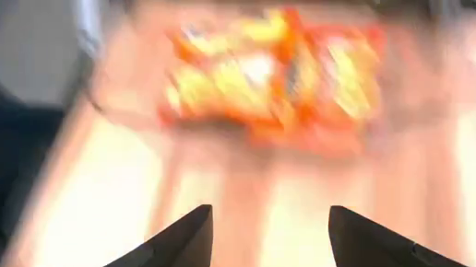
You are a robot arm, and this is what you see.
In the wrist camera, up or down from the end effector centerline, how far is the orange packet @ 273,78 (centimeters)? Positive means down. -3.7
Would moving the gripper 30 cm in its pointing direction leave it still before the orange packet @ 273,78? True or false? false
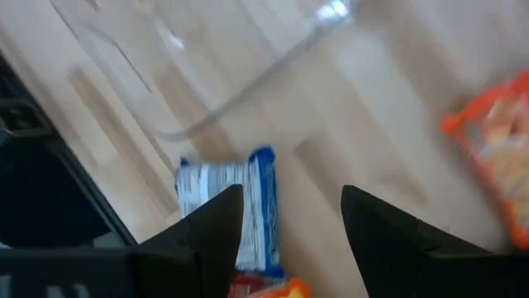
In the wrist camera, up or down from the end effector centerline, how far is the blue packet @ 257,205 (centimeters)? Count down as positive. 8.0
Would moving the gripper 20 cm in its pointing direction leave it still before the blue packet @ 257,205? True or false? false
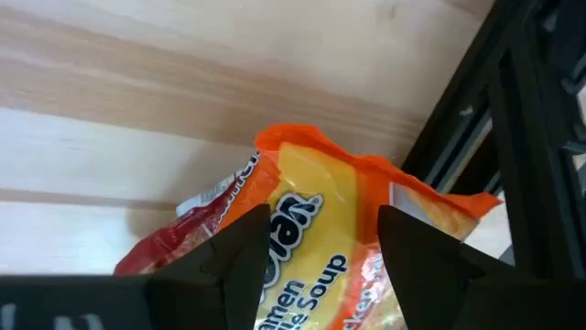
In the wrist camera, up or down from the end effector centerline, how far is the black frame rail @ 476,137 (centimeters)? Positive means down. -1.1
Would moving the gripper 3 cm in its pointing direction leave it still before the black frame rail @ 476,137? True or false? true
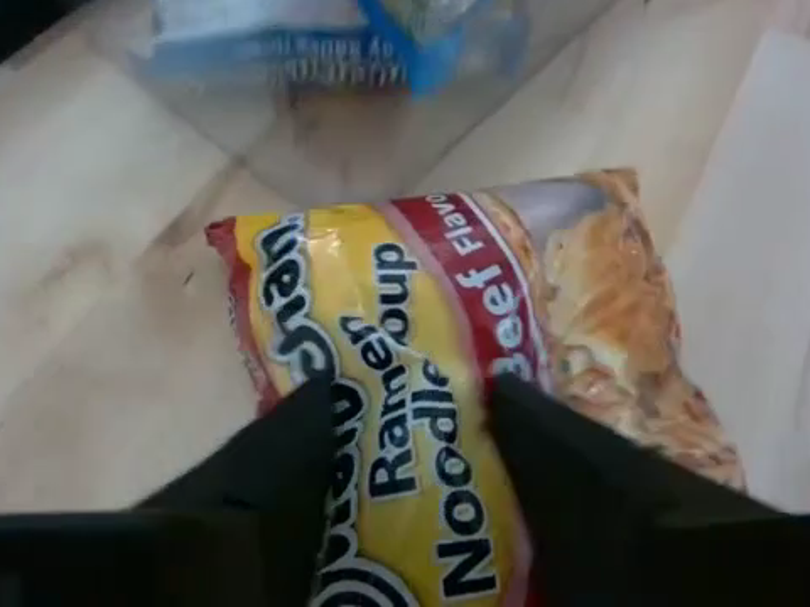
In the wrist camera, up or down from the end effector centerline, how far is the beef ramen packet @ 436,346 (centimeters)? Use signs: + is down. -1.7
